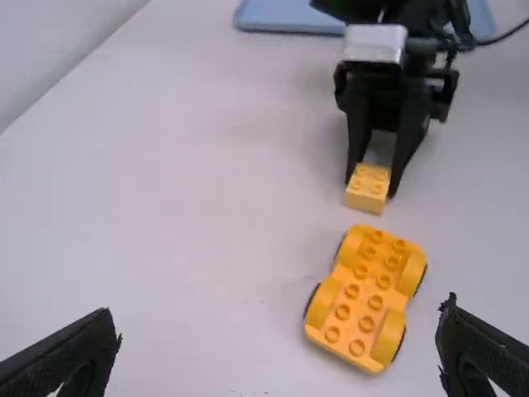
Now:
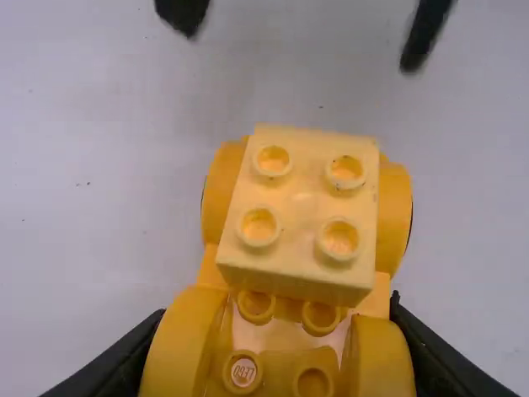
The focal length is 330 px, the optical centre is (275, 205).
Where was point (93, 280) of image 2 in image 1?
[260, 248]
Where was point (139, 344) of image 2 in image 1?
on the gripper
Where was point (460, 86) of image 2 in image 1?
[422, 174]
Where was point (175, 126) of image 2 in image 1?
[287, 187]
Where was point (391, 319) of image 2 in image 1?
on the gripper
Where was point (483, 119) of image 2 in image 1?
[431, 190]
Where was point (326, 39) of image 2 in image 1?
hidden
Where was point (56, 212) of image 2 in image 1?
[240, 221]
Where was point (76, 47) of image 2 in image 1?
[235, 147]
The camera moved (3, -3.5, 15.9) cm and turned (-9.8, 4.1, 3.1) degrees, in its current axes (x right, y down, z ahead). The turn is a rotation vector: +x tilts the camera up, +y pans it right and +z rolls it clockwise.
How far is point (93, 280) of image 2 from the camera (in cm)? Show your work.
In image 1: (260, 248)
Lens distortion: small
With the camera's turn undone = (260, 248) rotated by (9.8, -4.1, -3.1) degrees = (237, 193)
Disparity in x = 237 - 93 = 144 px
Pixels from centre = 237 - 275 = -38 px
Depth = (focal length * move right - pixels from centre * move ahead) / disparity = (330 * 3 - (-38) * 15.9) / 144 = (990 - (-604.2)) / 144 = 1594.2 / 144 = 11.1 cm
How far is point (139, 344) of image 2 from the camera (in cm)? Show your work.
In image 1: it moves with the camera, so can't triangulate
Estimated depth ~ 7.0 cm
